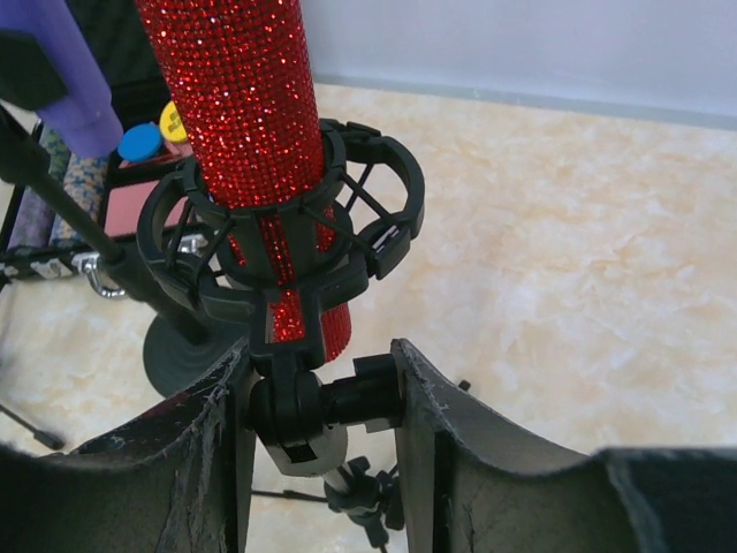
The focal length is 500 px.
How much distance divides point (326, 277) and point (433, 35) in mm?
463

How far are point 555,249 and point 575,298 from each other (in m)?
0.049

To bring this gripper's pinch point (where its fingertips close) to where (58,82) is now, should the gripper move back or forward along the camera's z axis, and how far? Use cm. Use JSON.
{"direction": "forward", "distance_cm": 2.6}

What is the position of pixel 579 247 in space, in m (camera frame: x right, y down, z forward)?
(0.181, -0.025, 0.437)

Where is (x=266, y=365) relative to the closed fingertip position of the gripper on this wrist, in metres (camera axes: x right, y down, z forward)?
(-0.014, 0.001, -0.023)

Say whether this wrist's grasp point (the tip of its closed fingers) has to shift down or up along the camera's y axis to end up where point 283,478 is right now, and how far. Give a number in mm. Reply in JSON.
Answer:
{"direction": "down", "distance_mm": 129}

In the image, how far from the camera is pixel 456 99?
1.782ft

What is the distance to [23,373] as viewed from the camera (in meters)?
0.432

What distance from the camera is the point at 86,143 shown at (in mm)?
207

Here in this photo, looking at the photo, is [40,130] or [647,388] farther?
[40,130]

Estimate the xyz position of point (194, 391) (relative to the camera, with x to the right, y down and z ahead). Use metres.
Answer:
(-0.036, 0.023, 0.099)

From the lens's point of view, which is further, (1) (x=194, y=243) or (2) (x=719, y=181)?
(2) (x=719, y=181)

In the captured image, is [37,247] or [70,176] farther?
[70,176]

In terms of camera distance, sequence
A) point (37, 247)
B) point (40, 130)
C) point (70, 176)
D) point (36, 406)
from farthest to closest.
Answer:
point (40, 130)
point (70, 176)
point (37, 247)
point (36, 406)

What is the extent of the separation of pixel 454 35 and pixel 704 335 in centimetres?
36.9

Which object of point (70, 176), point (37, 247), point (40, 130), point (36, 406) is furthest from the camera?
point (40, 130)

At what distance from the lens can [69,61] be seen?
176 millimetres

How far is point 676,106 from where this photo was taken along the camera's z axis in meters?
0.519

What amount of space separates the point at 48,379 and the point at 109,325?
6.9 centimetres

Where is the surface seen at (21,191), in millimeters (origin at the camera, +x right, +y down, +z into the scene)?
(-359, -88, 493)

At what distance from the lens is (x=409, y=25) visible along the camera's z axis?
533 millimetres

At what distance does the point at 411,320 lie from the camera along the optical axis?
418mm

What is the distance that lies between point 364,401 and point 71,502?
3.31 inches

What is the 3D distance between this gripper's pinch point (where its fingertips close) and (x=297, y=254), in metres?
0.031

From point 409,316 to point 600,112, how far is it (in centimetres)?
30.6

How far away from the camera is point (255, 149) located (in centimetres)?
13.3

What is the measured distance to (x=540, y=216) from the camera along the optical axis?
45.7 centimetres
